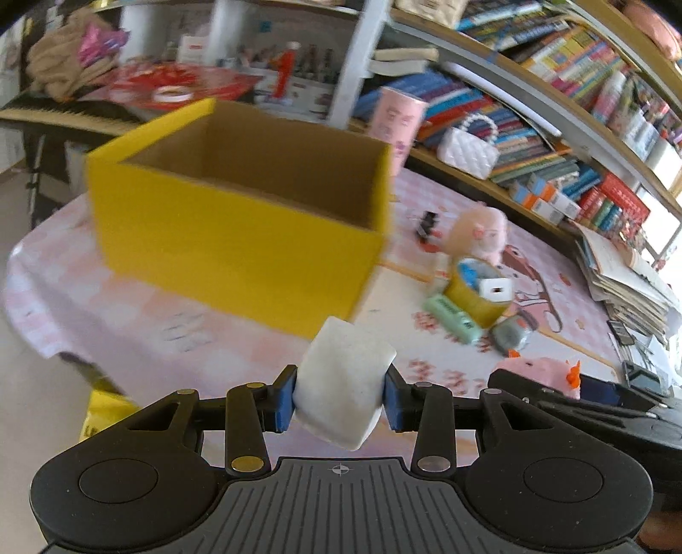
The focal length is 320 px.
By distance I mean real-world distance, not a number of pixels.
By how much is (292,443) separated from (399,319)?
0.164 metres

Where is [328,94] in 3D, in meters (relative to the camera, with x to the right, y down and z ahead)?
(-0.036, -0.530, 0.727)

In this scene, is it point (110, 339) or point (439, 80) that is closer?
point (110, 339)

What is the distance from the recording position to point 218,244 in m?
0.211

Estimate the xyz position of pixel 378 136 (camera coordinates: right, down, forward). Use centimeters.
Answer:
(6.5, -28.3, 52.0)

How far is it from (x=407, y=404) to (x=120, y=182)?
0.768ft

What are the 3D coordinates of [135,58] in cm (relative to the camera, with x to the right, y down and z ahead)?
(-68.3, -78.1, 65.9)

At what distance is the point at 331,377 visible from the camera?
0.434ft

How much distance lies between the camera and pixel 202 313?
9.98 inches

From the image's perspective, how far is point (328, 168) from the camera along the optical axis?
0.387m

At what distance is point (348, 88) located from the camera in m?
0.569

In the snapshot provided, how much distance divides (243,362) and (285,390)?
13.7 cm

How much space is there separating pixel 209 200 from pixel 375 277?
0.699ft

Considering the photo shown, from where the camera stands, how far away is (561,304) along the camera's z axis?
470 millimetres

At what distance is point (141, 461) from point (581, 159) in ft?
3.173

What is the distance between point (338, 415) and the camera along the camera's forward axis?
124mm

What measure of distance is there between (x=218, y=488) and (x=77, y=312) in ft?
0.856

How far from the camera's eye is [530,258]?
1.800 feet

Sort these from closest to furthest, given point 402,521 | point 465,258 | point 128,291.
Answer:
point 402,521 < point 128,291 < point 465,258

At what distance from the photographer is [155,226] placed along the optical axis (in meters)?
0.207

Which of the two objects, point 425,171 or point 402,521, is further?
point 425,171

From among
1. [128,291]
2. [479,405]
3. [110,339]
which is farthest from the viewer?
[128,291]

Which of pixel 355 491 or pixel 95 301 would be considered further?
pixel 95 301
